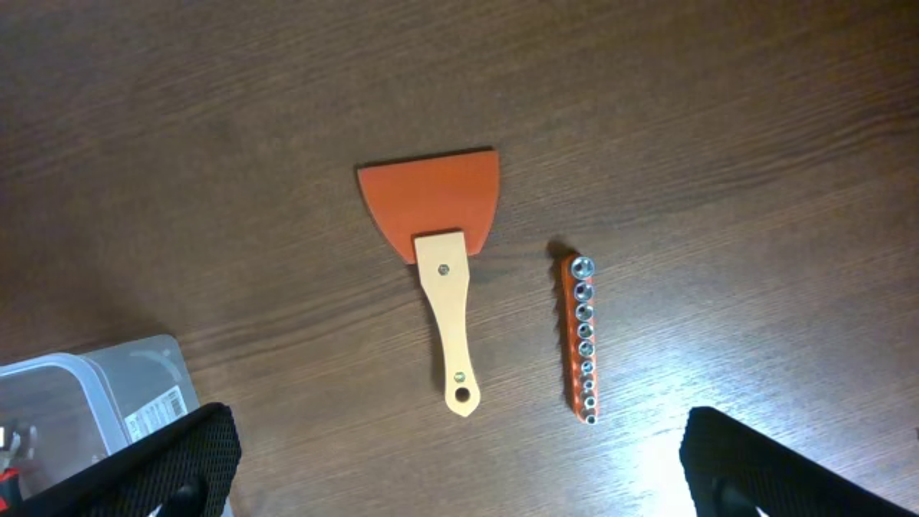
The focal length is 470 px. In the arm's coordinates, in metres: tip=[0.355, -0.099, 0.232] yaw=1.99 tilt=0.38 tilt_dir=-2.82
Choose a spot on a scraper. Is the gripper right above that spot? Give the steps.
Scraper: pixel (438, 244)
Where the gripper would land: (444, 292)
Error right in the picture ≈ -0.004 m
Error up in the picture ≈ 0.032 m
Picture right, in the arm's axes = (cos(yaw), sin(yaw)) = (cos(1.99), sin(1.99)) = (-0.407, 0.913)
Picture up, in the arm's axes = (-sin(yaw), cos(yaw)) = (-0.913, -0.407)
Move = error right × picture right + error up × picture up = -0.004 × (-0.407, 0.913) + 0.032 × (-0.913, -0.407) = (-0.028, -0.017) m
Target = tip + move = (0.355, -0.099) + (-0.028, -0.017) = (0.327, -0.116) m
Distance to move = √((-0.028)² + (-0.017)²) = 0.033 m
Lined up (within 0.02 m)? 0.033 ≥ 0.02, so no
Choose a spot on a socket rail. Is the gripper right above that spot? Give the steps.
Socket rail: pixel (582, 338)
Where the gripper would land: (444, 292)
Error right in the picture ≈ 0.095 m
Error up in the picture ≈ -0.032 m
Picture right, in the arm's axes = (cos(yaw), sin(yaw)) = (cos(1.99), sin(1.99)) = (-0.407, 0.913)
Picture up, in the arm's axes = (-sin(yaw), cos(yaw)) = (-0.913, -0.407)
Move = error right × picture right + error up × picture up = 0.095 × (-0.407, 0.913) + (-0.032) × (-0.913, -0.407) = (-0.009, 0.100) m
Target = tip + move = (0.355, -0.099) + (-0.009, 0.100) = (0.346, 0.001) m
Distance to move = √((-0.009)² + 0.100²) = 0.100 m
Lined up (within 0.02 m)? 0.100 ≥ 0.02, so no
